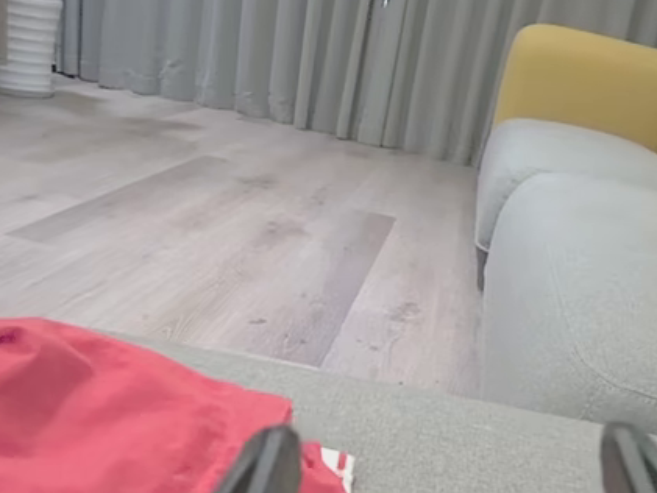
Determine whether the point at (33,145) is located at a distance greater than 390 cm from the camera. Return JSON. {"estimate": false}
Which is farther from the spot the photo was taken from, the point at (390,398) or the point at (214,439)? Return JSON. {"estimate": "point at (390,398)"}
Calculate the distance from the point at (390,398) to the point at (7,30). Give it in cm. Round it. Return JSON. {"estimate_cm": 280}
